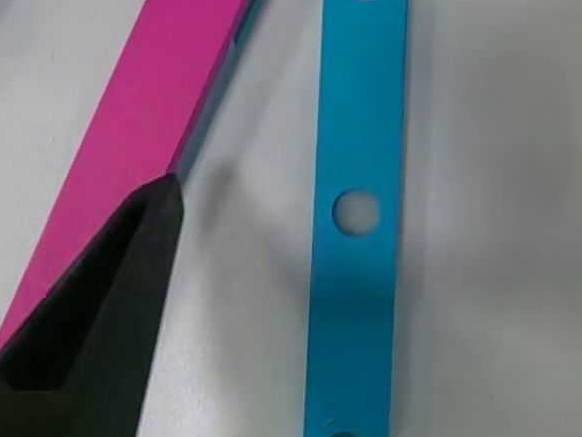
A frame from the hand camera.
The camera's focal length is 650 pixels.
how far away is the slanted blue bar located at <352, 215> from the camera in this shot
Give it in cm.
It's about 14.3 centimeters away.
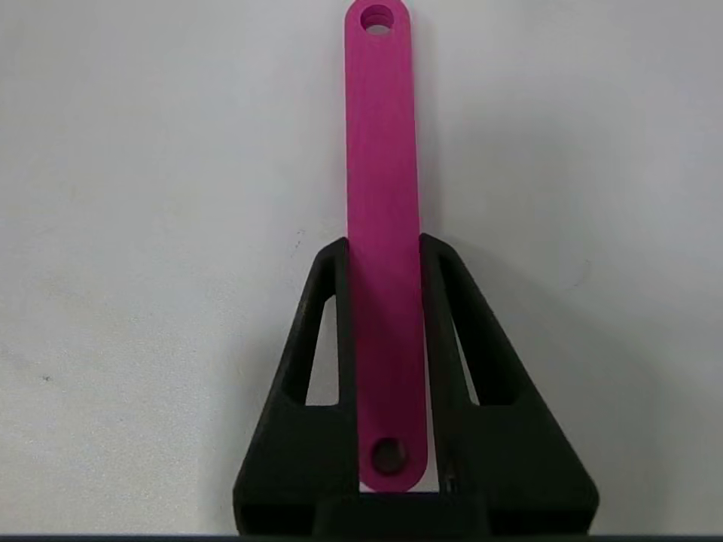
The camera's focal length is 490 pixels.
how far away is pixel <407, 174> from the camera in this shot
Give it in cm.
It's about 12.3 centimeters away.
